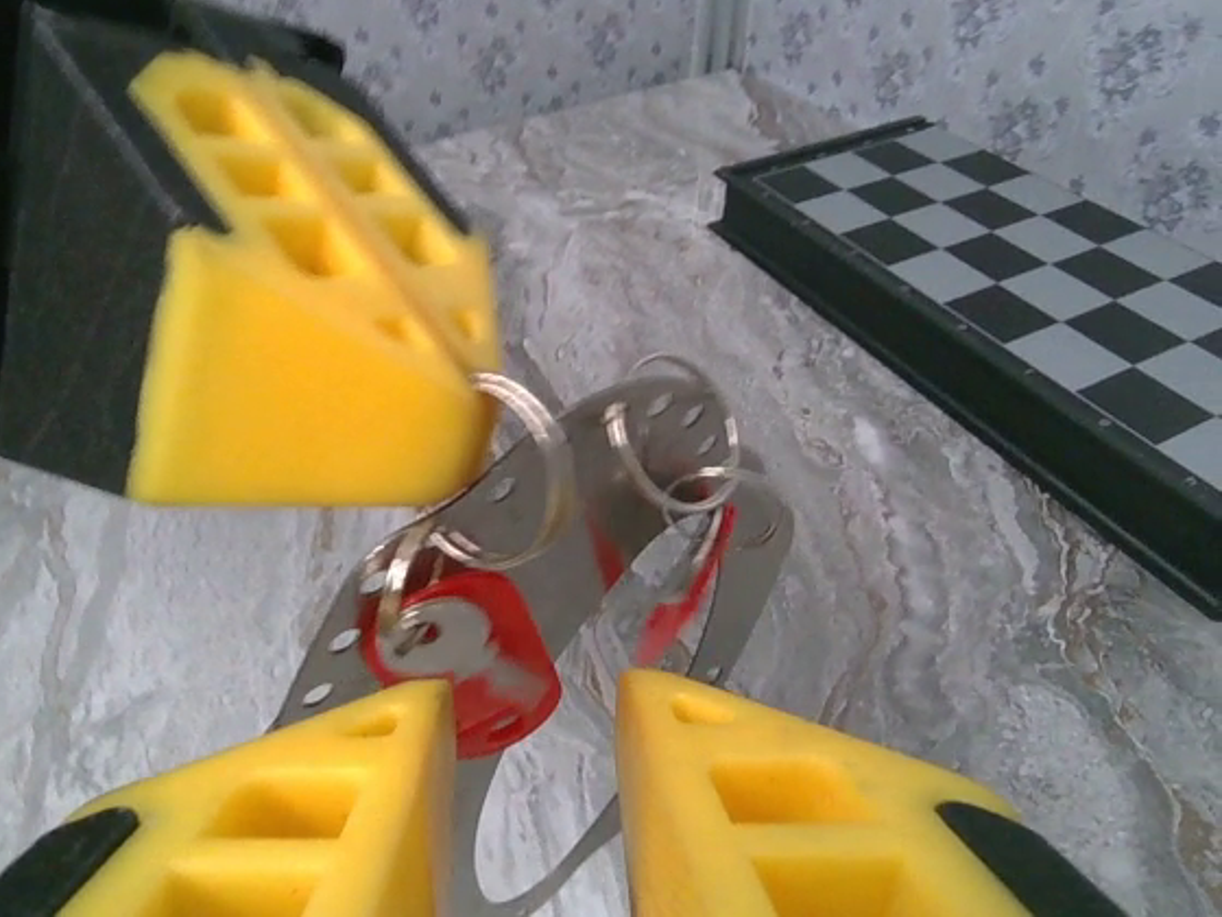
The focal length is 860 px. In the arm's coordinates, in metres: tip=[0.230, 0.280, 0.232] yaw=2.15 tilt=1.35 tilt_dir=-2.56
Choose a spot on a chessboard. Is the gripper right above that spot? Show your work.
Chessboard: pixel (1050, 317)
Going straight down, the gripper lands: below the picture
Gap right in the picture ≈ 0.262 m
Gap up in the picture ≈ 0.307 m
Picture right, in the arm's axes = (cos(yaw), sin(yaw)) = (cos(2.15), sin(2.15)) = (-0.547, 0.837)
Picture up, in the arm's axes = (-sin(yaw), cos(yaw)) = (-0.837, -0.547)
Move = gap right × picture right + gap up × picture up = 0.262 × (-0.547, 0.837) + 0.307 × (-0.837, -0.547) = (-0.400, 0.051) m
Target = tip + move = (0.230, 0.280) + (-0.400, 0.051) = (-0.170, 0.331) m
Distance to move = √((-0.400)² + 0.051²) = 0.403 m
Lined up (within 0.02 m)? 0.403 ≥ 0.02, so no
